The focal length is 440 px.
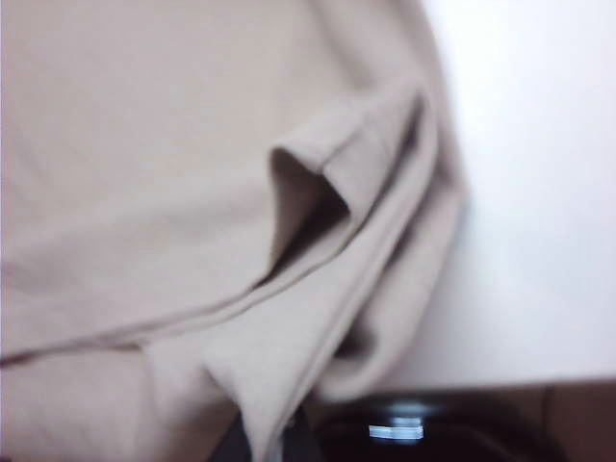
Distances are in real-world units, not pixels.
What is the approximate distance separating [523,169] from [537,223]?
0.016m

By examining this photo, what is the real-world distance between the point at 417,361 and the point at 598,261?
61mm

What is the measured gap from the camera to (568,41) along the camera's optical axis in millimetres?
123

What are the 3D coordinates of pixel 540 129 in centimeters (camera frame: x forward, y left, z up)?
(12.7, -6.6, 2.9)

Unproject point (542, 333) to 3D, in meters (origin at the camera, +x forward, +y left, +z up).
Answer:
(0.127, -0.066, -0.030)

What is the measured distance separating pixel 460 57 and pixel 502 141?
0.100ft

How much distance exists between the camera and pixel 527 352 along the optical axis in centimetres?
12.8

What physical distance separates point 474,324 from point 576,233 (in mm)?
39

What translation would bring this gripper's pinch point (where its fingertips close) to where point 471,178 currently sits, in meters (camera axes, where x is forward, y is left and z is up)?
(0.036, -0.056, 0.053)

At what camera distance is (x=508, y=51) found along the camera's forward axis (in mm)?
131

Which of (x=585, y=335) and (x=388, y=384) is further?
(x=388, y=384)

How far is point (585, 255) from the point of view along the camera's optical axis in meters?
0.121

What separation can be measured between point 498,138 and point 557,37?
31 millimetres

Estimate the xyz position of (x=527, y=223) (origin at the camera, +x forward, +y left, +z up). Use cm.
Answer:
(12.9, -6.3, 0.2)

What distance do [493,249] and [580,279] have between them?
24 mm

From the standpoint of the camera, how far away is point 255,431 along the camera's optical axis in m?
0.082

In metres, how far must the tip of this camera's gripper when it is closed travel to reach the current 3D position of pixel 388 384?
0.059

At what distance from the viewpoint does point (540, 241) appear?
0.127 meters

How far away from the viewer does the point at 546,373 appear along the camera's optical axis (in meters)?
0.126

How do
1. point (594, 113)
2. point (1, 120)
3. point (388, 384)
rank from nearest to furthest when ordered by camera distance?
point (594, 113), point (388, 384), point (1, 120)

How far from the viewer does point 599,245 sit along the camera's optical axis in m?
0.120

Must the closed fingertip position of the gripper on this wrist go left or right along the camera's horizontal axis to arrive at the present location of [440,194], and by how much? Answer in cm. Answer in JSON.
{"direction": "right", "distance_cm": 4.8}

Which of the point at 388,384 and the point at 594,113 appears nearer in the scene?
the point at 594,113

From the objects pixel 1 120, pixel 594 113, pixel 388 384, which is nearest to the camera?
pixel 594 113

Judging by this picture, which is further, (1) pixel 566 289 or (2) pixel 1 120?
(2) pixel 1 120

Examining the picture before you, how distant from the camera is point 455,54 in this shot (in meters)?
0.139
